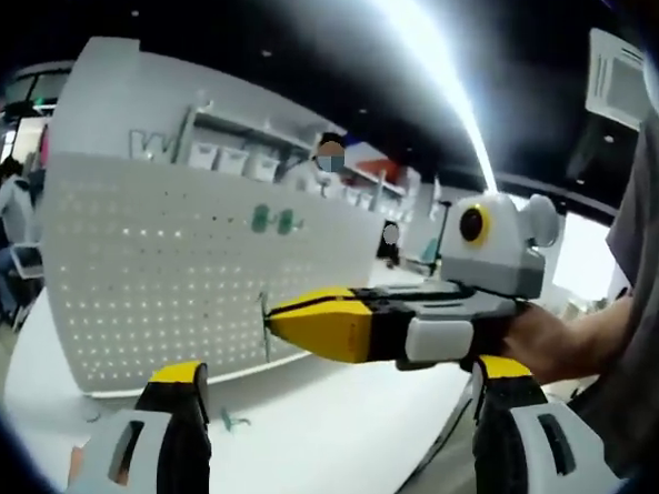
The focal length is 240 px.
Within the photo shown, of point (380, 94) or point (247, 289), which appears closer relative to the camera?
point (247, 289)

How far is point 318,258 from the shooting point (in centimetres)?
48.5

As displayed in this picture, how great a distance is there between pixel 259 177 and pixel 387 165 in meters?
3.067

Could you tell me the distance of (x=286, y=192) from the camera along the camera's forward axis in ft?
1.266

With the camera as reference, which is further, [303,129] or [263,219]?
[303,129]

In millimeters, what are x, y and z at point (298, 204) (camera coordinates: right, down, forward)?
(-55, -75, 411)

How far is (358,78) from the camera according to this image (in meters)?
2.231

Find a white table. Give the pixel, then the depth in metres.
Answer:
(346,436), 0.306 metres

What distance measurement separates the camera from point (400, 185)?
474.6 cm

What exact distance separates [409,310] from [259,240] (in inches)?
12.32

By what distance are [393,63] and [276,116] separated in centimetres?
168.7

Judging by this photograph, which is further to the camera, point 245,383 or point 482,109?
point 482,109

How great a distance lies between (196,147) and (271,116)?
4.602 ft

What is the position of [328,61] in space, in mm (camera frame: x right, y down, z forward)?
(-34, -2026, 1991)

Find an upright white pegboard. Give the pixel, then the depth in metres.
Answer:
[190,281], 0.301 metres

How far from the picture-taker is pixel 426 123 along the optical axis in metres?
2.932

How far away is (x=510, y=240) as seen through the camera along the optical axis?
10.5cm

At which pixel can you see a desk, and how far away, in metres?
(323, 425), 0.326 metres

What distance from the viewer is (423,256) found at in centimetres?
213.1

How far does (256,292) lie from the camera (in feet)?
1.293
